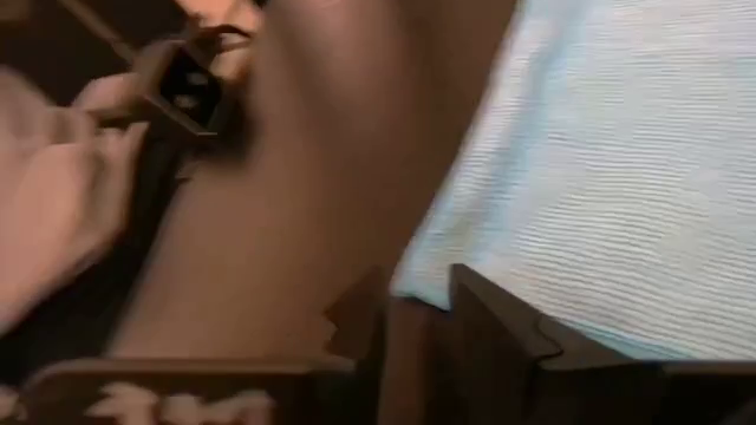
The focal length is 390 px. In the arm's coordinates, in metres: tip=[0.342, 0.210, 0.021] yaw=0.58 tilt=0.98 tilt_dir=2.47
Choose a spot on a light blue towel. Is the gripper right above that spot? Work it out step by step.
Light blue towel: at (594, 208)
Where the gripper would land: (442, 305)
Offset right in the image ≈ 0.053 m
Offset up in the image ≈ 0.024 m
Image right, in the arm's axes = (cos(yaw), sin(yaw)) = (cos(0.58), sin(0.58)) = (0.836, 0.548)
Image up, in the arm's axes = (-sin(yaw), cos(yaw)) = (-0.548, 0.836)
Move = offset right * image right + offset up * image up = 0.053 * (0.836, 0.548) + 0.024 * (-0.548, 0.836) = (0.031, 0.049) m
New position = tip + move = (0.342, 0.210) + (0.031, 0.049) = (0.373, 0.259) m
Distance to move = sqrt(0.031^2 + 0.049^2) = 0.058 m
Lined up (within 0.02 m)? 0.058 >= 0.02, so no
